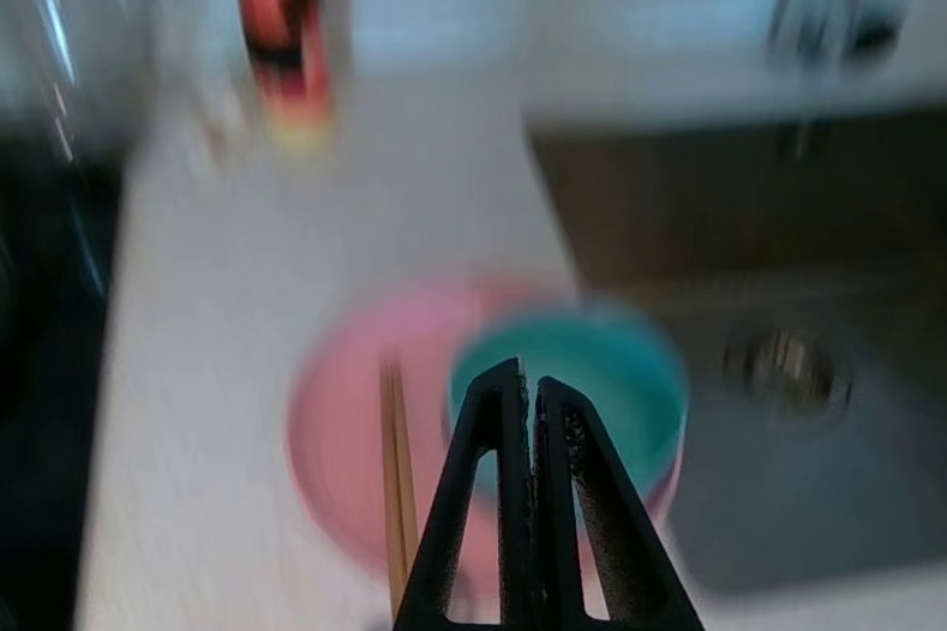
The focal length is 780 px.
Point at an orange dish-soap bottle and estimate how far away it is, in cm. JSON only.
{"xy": [281, 52], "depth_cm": 51.6}
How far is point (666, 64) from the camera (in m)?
0.673
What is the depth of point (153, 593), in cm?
38.6
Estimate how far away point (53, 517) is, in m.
0.406
